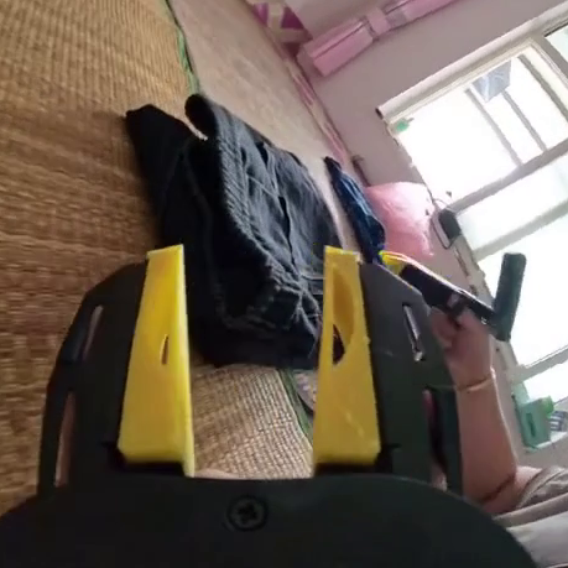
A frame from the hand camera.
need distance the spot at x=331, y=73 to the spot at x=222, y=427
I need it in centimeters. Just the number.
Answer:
308.5
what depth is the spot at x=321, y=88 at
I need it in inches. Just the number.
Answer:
106.1
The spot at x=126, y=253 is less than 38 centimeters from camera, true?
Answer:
yep
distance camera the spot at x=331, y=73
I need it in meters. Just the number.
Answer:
2.657
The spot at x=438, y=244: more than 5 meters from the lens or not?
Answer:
nope
